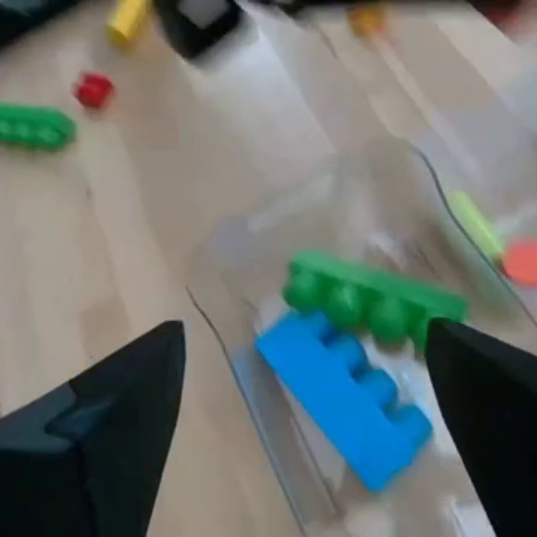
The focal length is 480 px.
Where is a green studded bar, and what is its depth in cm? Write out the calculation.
Position in the image: (375, 296)
Opposite edges: (365, 332), (382, 270)
Span in the image = √((382 − 365)² + (332 − 270)²) = 64 px
True span ≈ 4.7 cm
Distance from the camera = focal length × true span / span in the image = 480 × 4.7 / 64 = 35.2 cm
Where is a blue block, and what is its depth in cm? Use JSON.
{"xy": [346, 382], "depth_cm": 33.0}
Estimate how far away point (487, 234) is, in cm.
34.2
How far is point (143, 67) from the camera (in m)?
0.552
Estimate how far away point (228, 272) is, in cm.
42.5
